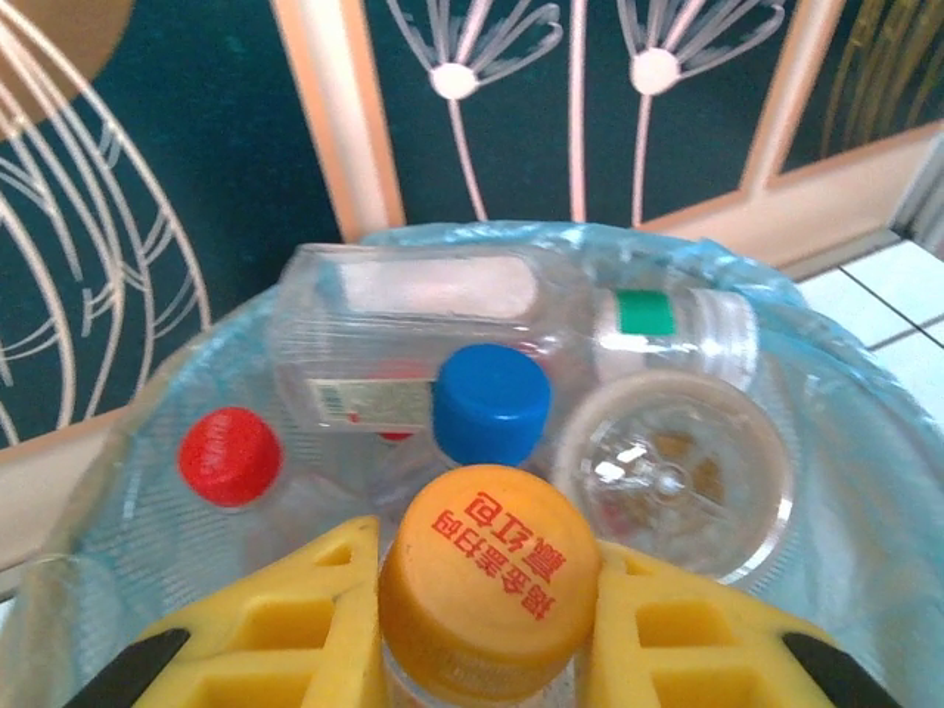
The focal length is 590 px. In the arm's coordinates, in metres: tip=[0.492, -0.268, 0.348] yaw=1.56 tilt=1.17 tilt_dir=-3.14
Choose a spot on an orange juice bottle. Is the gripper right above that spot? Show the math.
Orange juice bottle: pixel (490, 561)
Where the gripper would land: (478, 569)
Error right in the picture ≈ 0.002 m
Error up in the picture ≈ -0.006 m
Picture right, in the arm's axes = (cos(yaw), sin(yaw)) = (cos(1.56), sin(1.56)) = (0.011, 1.000)
Picture up, in the arm's axes = (-sin(yaw), cos(yaw)) = (-1.000, 0.011)
Move = error right × picture right + error up × picture up = 0.002 × (0.011, 1.000) + (-0.006) × (-1.000, 0.011) = (0.006, 0.002) m
Goal = tip + move = (0.492, -0.268) + (0.006, 0.002) = (0.498, -0.266) m
Distance to move = √(0.006² + 0.002²) = 0.006 m
Lined up (within 0.02 m)? 0.006 < 0.02, so yes
